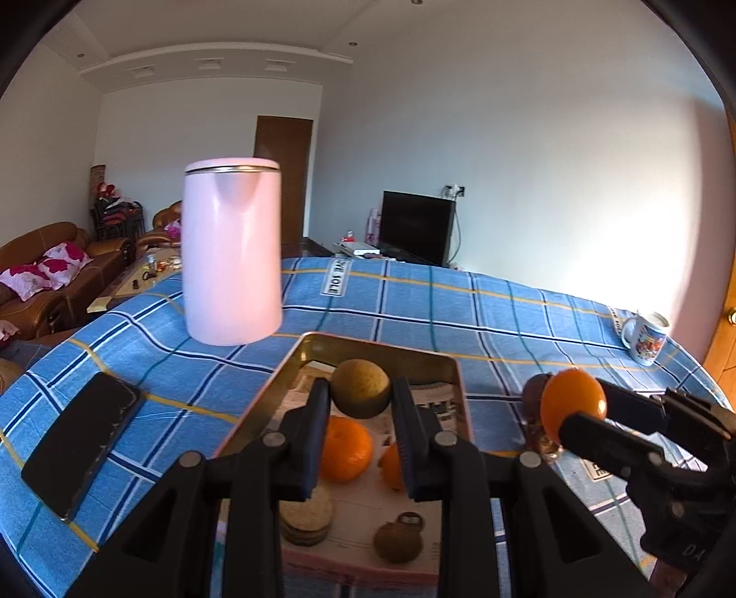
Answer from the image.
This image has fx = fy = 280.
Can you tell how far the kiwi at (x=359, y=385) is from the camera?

about 11.1 cm

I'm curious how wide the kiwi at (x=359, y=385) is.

about 2.5 cm

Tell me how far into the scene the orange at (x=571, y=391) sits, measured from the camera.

about 10.0 cm

